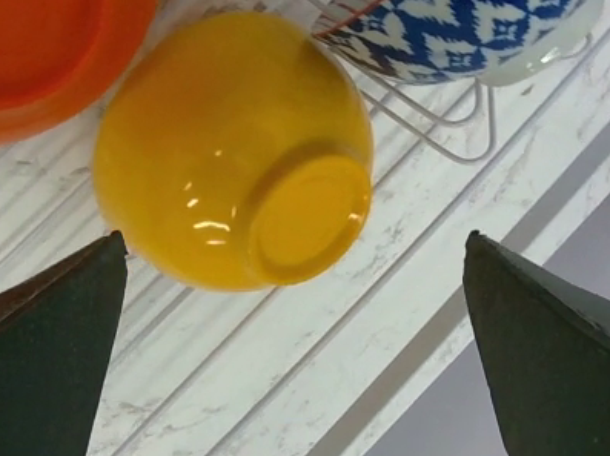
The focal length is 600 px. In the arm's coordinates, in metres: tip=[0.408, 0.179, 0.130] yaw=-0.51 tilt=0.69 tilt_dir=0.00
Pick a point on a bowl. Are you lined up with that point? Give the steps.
Bowl: at (235, 149)
Spot straight below the gripper: (186, 158)
Error right in the image ≈ 0.013 m
Error up in the image ≈ 0.003 m
Image right, in the arm's axes = (cos(yaw), sin(yaw)) = (cos(-0.51), sin(-0.51)) = (0.873, -0.488)
Image up, in the arm's axes = (-sin(yaw), cos(yaw)) = (0.488, 0.873)
Move = error right · image right + error up · image up = 0.013 · (0.873, -0.488) + 0.003 · (0.488, 0.873) = (0.013, -0.004) m
New position = tip + move = (0.408, 0.179) + (0.013, -0.004) = (0.421, 0.175) m
Distance to move = √(0.013² + (-0.004)²) = 0.014 m
Lined up (within 0.02 m)? 0.014 < 0.02, so yes
